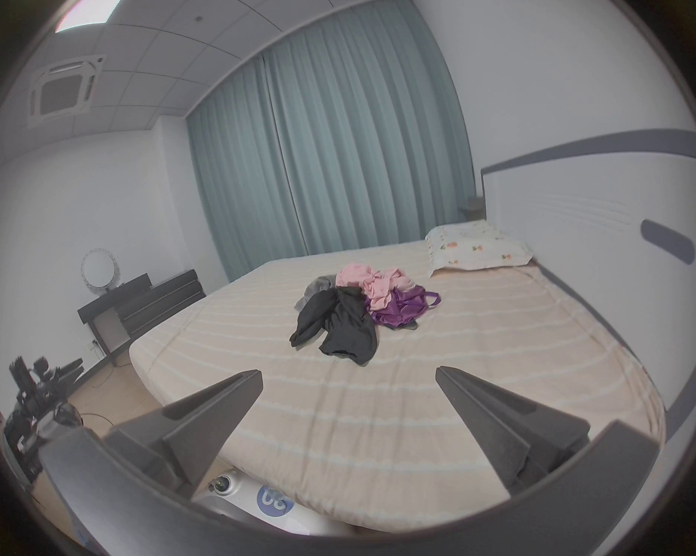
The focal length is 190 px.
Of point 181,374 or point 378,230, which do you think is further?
point 378,230

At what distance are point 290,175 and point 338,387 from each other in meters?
1.97

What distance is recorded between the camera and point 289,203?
74.83 inches

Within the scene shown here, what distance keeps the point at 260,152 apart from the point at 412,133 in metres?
1.56

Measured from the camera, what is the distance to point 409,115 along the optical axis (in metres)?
1.26

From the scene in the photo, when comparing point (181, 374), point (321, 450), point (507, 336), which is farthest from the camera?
point (181, 374)

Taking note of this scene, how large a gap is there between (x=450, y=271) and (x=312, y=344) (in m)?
0.62

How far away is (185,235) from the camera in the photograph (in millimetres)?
2129

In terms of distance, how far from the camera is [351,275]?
651mm

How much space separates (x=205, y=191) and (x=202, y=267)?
1.11m

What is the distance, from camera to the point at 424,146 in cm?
134.4

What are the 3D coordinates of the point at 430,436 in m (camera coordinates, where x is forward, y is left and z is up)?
(0.238, -0.131, -0.250)

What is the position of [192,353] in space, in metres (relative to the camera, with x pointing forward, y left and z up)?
(0.580, 0.591, -0.290)

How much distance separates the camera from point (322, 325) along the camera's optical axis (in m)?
0.60

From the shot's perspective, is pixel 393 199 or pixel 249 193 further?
pixel 249 193

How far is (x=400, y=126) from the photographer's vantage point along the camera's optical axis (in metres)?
1.32

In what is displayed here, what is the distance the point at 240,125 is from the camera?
1.68m

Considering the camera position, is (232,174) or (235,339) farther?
(232,174)

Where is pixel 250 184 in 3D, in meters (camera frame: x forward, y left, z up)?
(1.953, 1.134, 1.092)

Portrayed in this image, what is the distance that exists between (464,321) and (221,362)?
0.74 meters

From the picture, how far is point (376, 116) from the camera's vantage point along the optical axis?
1328 mm

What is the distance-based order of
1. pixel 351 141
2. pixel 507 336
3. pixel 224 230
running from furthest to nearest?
pixel 224 230 > pixel 351 141 > pixel 507 336

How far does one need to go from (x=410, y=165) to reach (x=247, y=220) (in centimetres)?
192.8
